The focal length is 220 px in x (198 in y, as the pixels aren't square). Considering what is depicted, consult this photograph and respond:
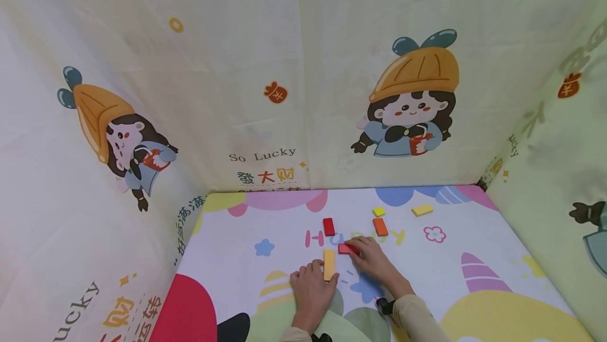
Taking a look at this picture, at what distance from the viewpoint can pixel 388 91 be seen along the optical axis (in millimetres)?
554

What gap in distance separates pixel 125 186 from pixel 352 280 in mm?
625

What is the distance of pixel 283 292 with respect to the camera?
569mm

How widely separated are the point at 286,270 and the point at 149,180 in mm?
507

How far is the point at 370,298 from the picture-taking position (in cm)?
55.1

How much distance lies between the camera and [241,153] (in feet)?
2.225

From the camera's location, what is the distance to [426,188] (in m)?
0.776

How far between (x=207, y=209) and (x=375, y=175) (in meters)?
0.609

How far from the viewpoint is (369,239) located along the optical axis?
610 mm

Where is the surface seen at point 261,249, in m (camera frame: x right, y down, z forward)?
(-0.130, 0.264, 0.665)

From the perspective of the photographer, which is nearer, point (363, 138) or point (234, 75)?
point (234, 75)

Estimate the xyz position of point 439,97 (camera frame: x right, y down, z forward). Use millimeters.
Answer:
(350, -211, 566)

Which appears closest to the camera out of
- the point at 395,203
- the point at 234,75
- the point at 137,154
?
the point at 234,75

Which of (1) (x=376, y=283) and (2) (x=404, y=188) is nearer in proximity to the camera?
(1) (x=376, y=283)

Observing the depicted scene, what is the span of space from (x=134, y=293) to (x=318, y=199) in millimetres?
570

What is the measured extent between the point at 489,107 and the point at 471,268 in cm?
47.1

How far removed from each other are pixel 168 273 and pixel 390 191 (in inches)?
30.57

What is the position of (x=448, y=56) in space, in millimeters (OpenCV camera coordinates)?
(323, -285, 490)

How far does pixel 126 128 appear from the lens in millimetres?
586

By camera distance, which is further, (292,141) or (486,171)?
(486,171)

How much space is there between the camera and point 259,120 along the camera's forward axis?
599mm

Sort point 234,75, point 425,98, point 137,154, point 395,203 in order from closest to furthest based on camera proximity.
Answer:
point 234,75 < point 425,98 < point 137,154 < point 395,203

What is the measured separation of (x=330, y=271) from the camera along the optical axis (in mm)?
595
